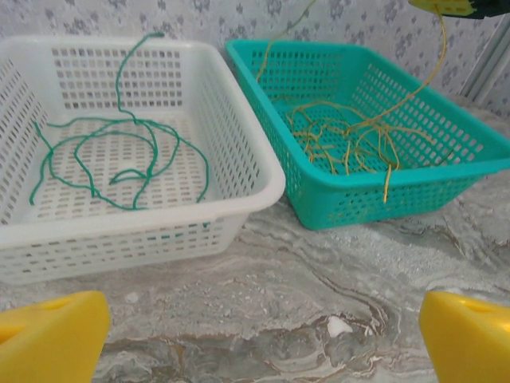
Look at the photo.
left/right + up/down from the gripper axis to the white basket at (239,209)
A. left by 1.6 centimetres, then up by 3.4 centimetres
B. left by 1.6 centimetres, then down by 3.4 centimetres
B
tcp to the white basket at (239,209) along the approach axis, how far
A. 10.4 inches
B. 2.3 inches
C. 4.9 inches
C
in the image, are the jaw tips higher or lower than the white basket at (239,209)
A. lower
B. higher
A
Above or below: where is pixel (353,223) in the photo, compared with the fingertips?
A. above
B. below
A
